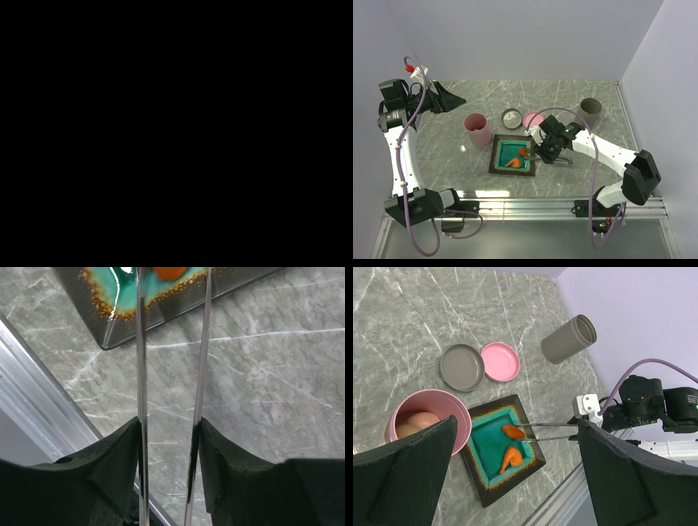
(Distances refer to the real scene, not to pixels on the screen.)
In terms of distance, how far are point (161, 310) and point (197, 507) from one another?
11.48 inches

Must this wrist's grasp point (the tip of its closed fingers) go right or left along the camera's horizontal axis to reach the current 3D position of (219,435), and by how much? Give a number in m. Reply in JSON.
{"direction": "right", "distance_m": 0.027}

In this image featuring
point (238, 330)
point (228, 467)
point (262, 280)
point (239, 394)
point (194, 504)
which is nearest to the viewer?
point (228, 467)

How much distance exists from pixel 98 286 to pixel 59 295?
2.07 inches

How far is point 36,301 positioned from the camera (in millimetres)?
209

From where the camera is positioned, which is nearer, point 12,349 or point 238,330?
point 238,330

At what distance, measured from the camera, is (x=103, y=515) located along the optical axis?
7.6 centimetres

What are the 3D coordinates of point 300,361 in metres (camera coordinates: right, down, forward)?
(0.125, -0.034, 0.211)

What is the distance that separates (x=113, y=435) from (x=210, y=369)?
0.144m

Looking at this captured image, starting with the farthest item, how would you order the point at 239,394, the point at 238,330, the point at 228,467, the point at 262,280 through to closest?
the point at 239,394
the point at 238,330
the point at 262,280
the point at 228,467

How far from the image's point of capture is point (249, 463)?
0.071 meters

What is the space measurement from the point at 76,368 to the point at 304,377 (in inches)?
9.75

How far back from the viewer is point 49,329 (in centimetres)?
22.1

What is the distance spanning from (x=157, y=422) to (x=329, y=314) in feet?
0.678

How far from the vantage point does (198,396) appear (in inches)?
9.44

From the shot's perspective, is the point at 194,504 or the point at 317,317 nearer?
the point at 317,317

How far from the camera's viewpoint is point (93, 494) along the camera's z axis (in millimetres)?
65

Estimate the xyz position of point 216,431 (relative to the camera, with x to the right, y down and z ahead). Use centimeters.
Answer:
(2.1, 1.9, 11.2)

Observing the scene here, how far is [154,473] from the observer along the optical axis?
304mm

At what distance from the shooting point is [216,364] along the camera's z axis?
221mm

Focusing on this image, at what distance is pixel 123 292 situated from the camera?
7.23 inches

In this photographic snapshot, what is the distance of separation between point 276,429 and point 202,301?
171 millimetres

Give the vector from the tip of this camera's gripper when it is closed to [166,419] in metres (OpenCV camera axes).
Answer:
(-0.007, 0.011, 0.109)

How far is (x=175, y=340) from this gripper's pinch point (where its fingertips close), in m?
0.098

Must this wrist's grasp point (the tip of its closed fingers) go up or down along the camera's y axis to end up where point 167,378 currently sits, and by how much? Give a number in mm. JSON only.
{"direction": "up", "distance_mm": 37}

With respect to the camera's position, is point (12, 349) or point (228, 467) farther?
point (12, 349)

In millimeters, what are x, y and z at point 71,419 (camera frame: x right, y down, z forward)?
(-136, 30, 272)
